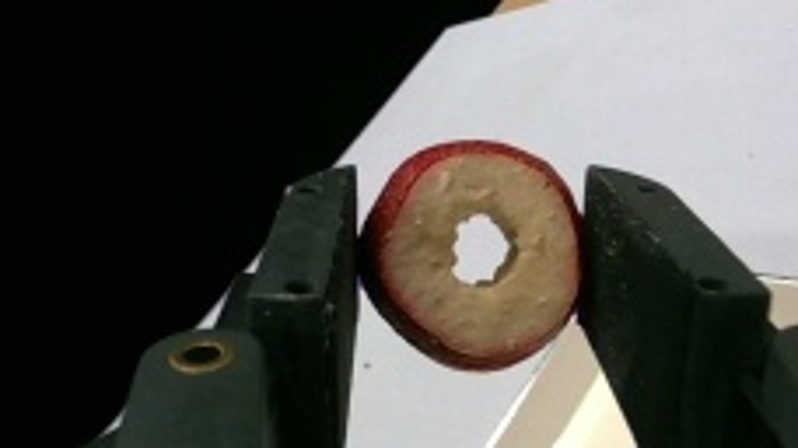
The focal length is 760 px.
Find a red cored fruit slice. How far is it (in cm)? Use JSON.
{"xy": [474, 323], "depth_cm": 8.1}
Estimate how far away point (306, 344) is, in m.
0.071
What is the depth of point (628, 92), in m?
0.375
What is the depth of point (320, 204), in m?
0.093
